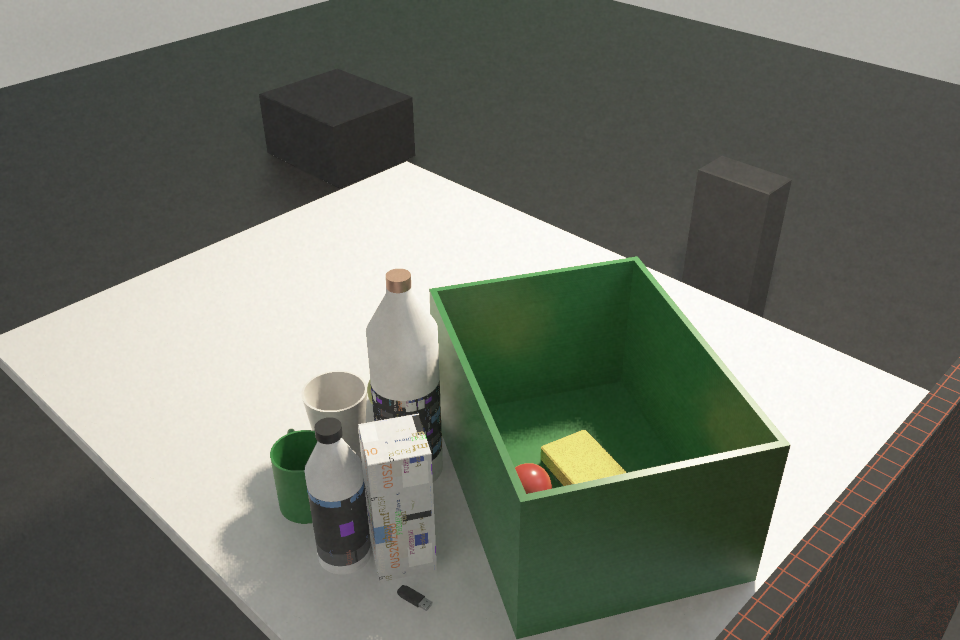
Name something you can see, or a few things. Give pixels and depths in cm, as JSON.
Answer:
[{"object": "bottle", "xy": [337, 501], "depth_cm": 102.8}]

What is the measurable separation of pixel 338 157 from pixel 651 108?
1710 millimetres

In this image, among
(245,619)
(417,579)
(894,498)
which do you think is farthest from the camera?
(245,619)

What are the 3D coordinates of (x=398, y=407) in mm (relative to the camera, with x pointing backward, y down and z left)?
(-1131, 109, 101)

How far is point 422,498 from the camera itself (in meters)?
1.03

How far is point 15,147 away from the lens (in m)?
4.27

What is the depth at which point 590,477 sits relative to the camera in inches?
46.67

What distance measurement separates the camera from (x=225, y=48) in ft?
17.72

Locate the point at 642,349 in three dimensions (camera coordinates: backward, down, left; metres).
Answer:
(-1.291, 0.042, -0.231)

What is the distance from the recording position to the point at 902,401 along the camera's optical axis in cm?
135.8

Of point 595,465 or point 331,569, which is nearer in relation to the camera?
point 331,569

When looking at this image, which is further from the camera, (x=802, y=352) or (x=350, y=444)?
(x=802, y=352)

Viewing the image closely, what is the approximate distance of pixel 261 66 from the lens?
514.8cm

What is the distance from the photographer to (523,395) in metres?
1.35

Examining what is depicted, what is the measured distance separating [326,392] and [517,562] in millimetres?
416

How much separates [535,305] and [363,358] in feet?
1.08

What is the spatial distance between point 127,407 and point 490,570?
61.8 cm

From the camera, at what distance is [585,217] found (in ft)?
12.11
